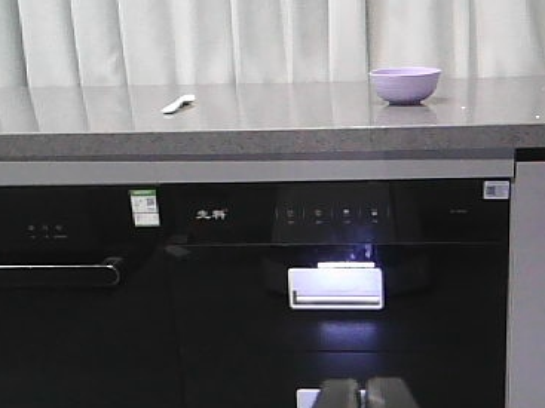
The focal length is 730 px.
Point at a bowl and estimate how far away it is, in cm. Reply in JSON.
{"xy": [400, 86], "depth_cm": 129.8}
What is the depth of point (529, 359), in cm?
126.0
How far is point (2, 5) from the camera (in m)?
1.791
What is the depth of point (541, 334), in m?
1.241
